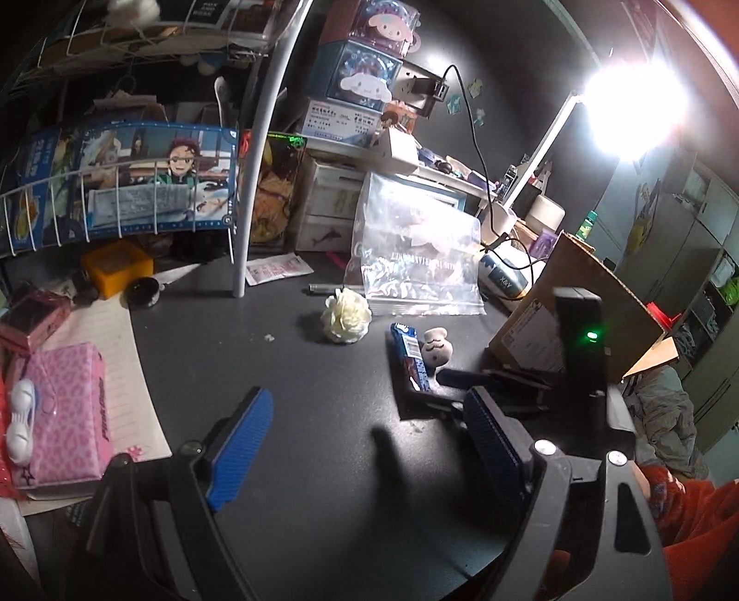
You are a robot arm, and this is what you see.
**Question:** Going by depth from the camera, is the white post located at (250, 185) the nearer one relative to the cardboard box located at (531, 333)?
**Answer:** yes

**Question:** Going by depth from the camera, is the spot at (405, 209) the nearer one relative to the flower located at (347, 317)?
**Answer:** no

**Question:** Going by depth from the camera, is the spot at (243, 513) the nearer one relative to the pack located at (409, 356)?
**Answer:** yes

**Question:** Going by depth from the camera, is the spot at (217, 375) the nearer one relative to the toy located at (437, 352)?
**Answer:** yes

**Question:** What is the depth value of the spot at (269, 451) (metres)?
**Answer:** ~0.175 m

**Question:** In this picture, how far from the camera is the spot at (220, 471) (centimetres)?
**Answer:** ~6.6 cm

